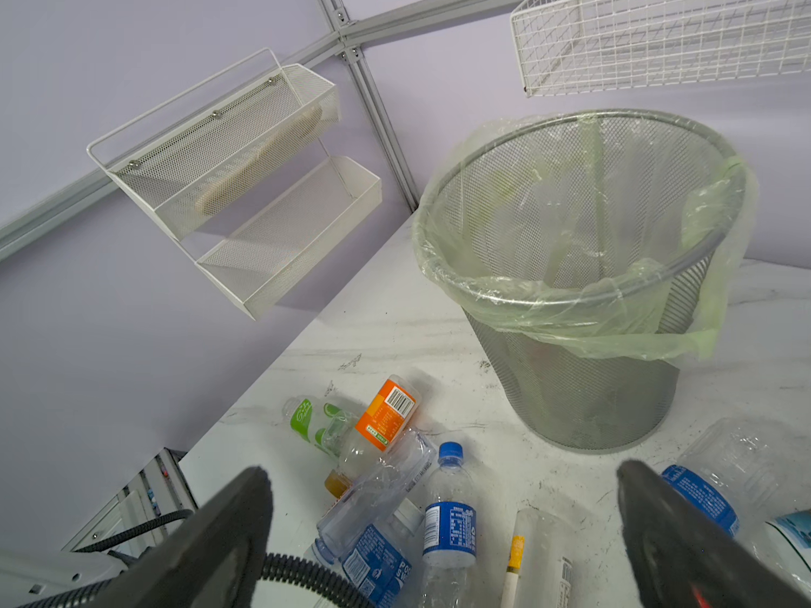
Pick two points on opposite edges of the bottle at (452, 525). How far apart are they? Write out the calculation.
Actual size ~ 5.3 cm
Endpoints: (424, 524), (475, 527)
Size in the image = sqrt((475 - 424)**2 + (527 - 524)**2) = 51 px
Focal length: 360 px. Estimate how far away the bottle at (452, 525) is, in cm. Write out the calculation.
Distance from the camera = focal length * actual size / size in the image = 360 * 5.3 / 51 = 37.4 cm
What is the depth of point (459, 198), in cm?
41.7
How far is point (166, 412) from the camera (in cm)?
66.1
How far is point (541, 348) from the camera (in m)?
0.288
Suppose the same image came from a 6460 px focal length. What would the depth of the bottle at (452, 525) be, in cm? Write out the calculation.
Distance from the camera = focal length * actual size / size in the image = 6460 * 5.3 / 51 = 671.3 cm
